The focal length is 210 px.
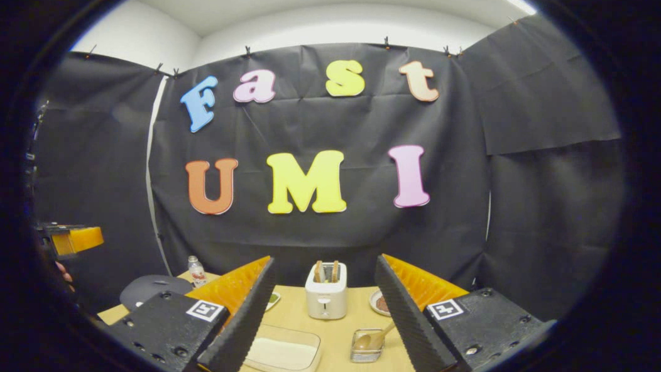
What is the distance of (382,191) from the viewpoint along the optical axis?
34.58 inches

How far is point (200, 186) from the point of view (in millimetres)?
865

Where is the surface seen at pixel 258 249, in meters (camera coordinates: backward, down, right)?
(-0.868, 0.346, -0.337)

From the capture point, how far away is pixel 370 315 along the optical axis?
53.5cm

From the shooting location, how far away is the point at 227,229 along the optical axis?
2.876ft

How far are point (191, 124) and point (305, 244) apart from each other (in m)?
0.935

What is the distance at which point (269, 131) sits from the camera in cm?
92.4

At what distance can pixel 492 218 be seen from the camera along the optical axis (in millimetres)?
791

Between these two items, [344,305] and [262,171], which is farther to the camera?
[262,171]

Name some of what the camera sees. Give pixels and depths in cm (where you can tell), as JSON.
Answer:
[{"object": "white toaster", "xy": [326, 290], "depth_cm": 51.1}, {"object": "plate", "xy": [382, 303]}, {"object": "cooker", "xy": [154, 290]}, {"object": "small metal chopstick holder", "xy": [366, 354]}]

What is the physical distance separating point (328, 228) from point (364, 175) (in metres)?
0.316

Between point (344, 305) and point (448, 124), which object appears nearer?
point (344, 305)

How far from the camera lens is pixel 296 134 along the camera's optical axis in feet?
3.019

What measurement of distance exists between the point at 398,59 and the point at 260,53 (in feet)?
2.845

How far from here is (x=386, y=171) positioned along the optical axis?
2.916 ft

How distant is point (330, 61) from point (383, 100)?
41.7 centimetres

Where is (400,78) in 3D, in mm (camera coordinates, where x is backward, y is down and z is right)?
(-938, -687, 406)

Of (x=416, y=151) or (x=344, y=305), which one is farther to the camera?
(x=416, y=151)
